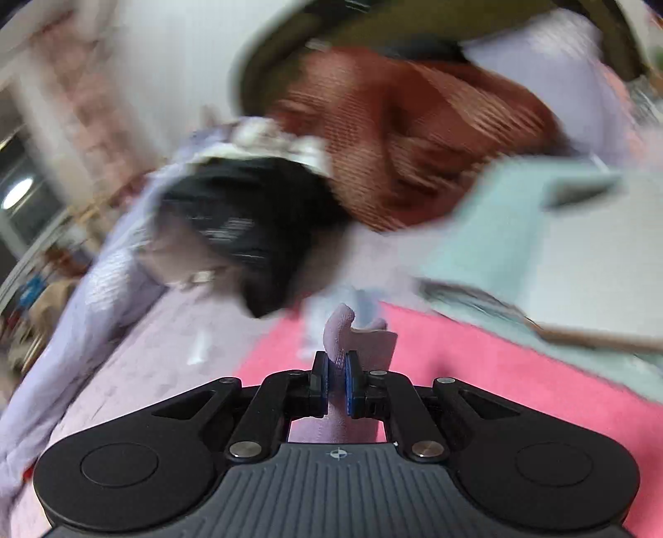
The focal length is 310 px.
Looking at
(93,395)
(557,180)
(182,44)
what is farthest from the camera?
(182,44)

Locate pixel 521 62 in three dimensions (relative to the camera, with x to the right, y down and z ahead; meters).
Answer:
(0.302, -0.373, 0.346)

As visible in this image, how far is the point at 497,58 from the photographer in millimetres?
395

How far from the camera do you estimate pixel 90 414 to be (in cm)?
50.2

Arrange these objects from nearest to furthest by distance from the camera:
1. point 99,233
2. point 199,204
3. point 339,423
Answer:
1. point 339,423
2. point 199,204
3. point 99,233

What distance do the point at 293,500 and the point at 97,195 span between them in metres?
2.33

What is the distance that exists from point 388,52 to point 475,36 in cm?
27.7

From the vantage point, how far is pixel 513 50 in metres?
0.36

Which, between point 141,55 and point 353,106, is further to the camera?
point 141,55

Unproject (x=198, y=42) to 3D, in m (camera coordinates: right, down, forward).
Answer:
(-0.676, -1.172, 1.020)

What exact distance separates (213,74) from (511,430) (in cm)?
167.8

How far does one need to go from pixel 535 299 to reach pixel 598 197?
13.3cm

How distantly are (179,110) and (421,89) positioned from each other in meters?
1.76

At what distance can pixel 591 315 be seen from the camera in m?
0.15

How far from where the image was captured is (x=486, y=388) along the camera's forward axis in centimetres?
20.1

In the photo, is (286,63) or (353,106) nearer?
(353,106)

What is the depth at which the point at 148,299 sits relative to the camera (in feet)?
2.47

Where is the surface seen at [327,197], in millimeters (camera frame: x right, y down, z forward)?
(-20, -144, 489)

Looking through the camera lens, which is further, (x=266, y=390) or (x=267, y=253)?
(x=267, y=253)

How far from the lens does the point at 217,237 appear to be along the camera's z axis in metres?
0.37

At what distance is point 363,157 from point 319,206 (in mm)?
107

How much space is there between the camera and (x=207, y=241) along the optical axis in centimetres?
38.0

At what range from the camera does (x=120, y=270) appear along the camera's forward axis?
694 mm
